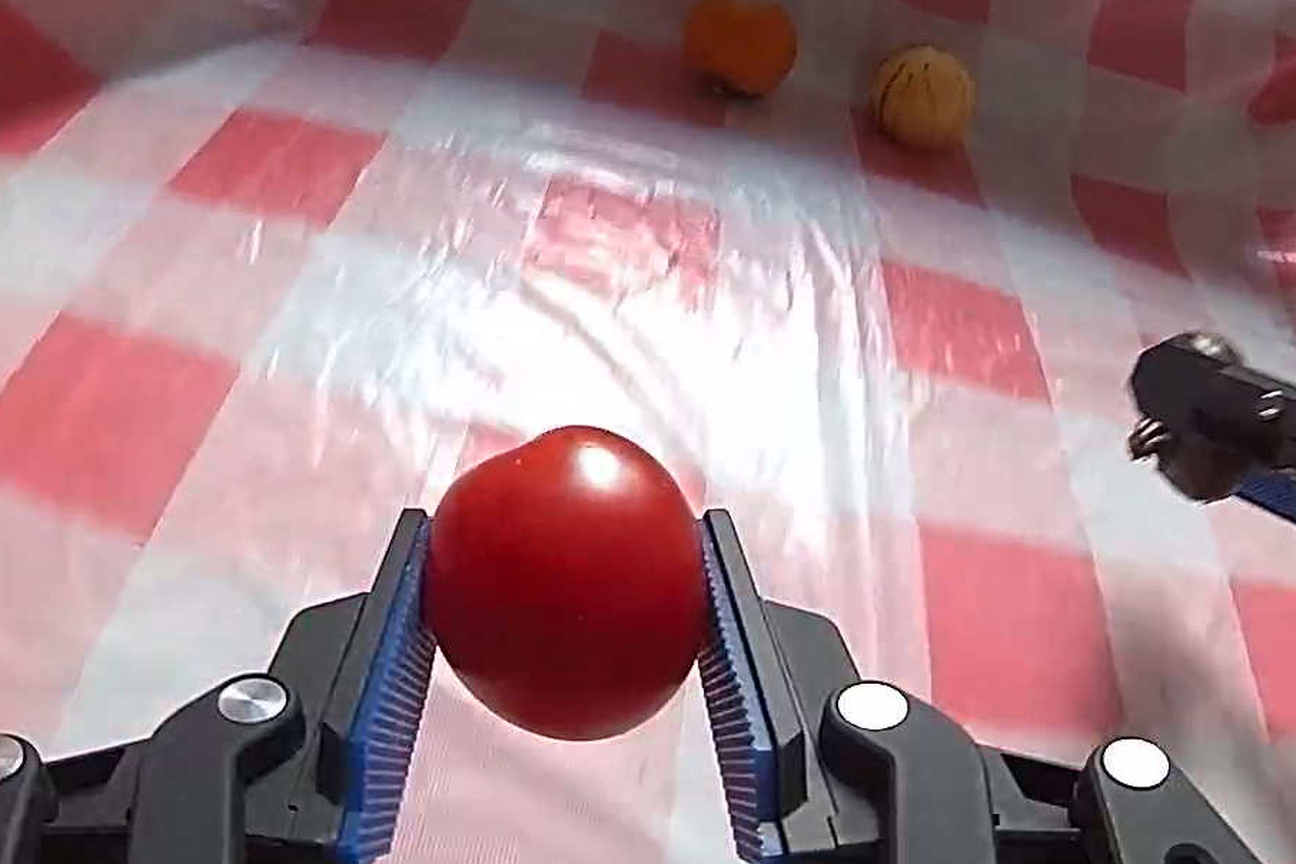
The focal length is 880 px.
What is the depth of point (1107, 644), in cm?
18.5
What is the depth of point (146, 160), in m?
0.263
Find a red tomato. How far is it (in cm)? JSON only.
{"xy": [568, 575], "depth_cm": 9.8}
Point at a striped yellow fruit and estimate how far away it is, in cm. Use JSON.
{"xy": [926, 97], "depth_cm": 33.5}
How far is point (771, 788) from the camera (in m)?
0.073
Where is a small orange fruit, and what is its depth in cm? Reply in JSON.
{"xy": [735, 40], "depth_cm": 33.9}
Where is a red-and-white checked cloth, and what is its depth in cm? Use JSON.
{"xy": [45, 130], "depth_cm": 26.6}
